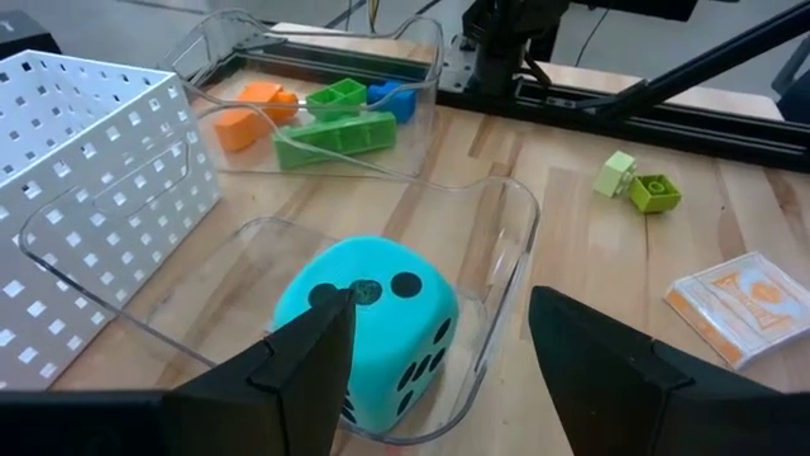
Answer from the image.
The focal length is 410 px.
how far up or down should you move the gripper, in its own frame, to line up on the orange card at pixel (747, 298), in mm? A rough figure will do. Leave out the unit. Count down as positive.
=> 91
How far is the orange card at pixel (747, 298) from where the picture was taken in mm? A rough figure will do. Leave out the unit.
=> 296
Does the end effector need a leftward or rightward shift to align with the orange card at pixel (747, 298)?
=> right
